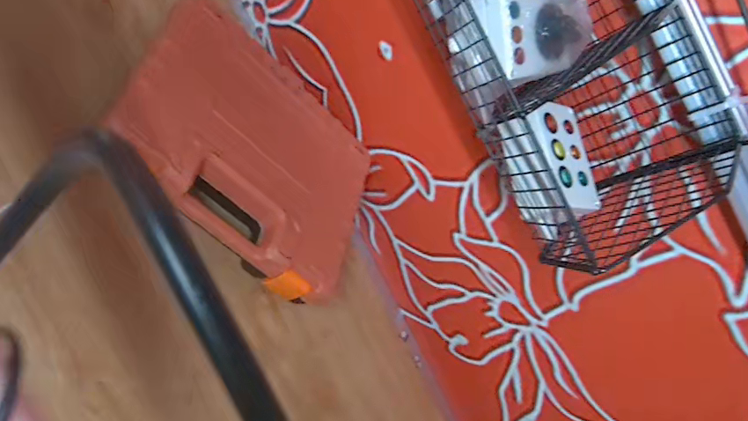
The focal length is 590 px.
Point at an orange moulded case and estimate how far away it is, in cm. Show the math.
Pixel: (255, 159)
Endpoints: (146, 57), (348, 245)
Span in the image = sqrt((348 - 146)^2 + (245 - 57)^2) = 276 px
Physical span ≈ 26.1 cm
Distance = focal length * physical span / span in the image = 590 * 26.1 / 276 = 55.8 cm
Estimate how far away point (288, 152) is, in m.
0.601
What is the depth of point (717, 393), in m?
0.572
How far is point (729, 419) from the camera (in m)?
0.575
